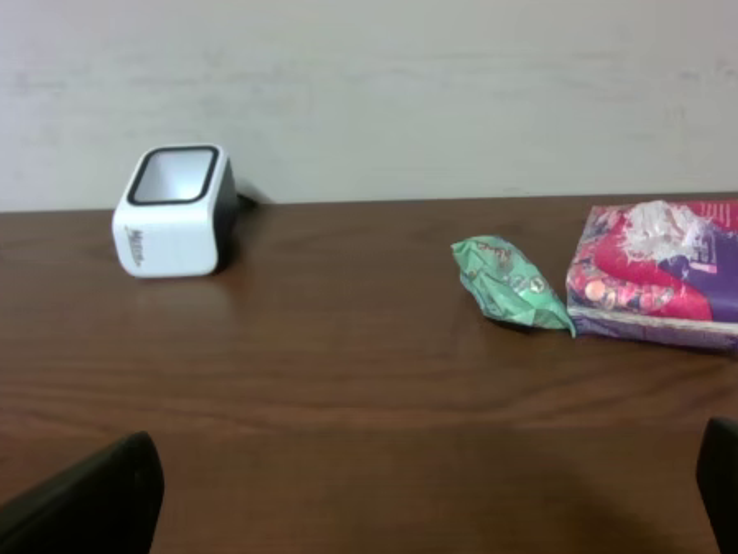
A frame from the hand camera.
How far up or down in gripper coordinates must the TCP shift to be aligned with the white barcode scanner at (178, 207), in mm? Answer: 60 millimeters down.
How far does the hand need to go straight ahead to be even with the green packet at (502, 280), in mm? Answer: 290 millimeters.
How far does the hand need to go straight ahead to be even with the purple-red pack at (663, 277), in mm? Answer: 257 millimeters.
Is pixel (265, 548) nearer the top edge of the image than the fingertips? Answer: No.
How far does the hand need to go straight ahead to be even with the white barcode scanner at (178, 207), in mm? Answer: 364 millimeters.
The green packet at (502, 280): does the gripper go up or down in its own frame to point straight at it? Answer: Down.
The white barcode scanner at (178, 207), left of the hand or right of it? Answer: Left.
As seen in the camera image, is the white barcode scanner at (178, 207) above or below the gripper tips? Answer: Above.
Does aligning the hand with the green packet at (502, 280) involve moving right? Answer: Yes.
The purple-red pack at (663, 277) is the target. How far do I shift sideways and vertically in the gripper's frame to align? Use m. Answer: 0.16 meters to the right, then 0.08 meters down.
